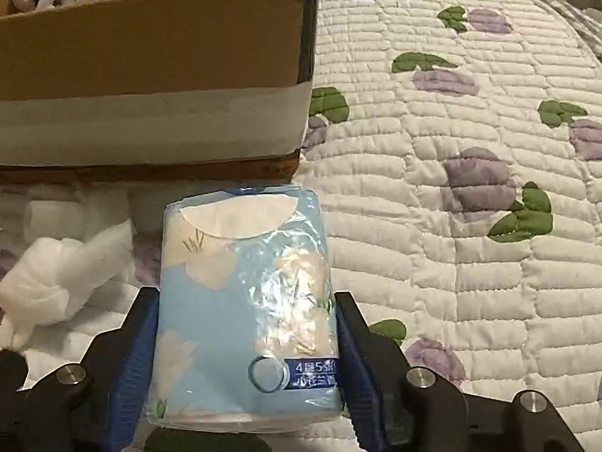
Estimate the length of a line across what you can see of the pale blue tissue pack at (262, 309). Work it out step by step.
Physical size: about 4.8 cm
Opposite edges: (159, 317), (333, 304)
Size in pixels = sqrt((333 - 159)^2 + (317 - 304)^2) = 174 px
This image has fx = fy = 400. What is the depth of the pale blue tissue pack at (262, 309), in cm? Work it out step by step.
Distance = focal length * physical size / size in pixels = 400 * 4.8 / 174 = 11.0 cm
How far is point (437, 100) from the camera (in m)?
0.231
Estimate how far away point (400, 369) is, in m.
0.081
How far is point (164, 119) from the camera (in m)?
0.178
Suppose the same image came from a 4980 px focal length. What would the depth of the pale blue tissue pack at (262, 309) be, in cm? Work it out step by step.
Distance = focal length * physical size / size in pixels = 4980 * 4.8 / 174 = 137.4 cm
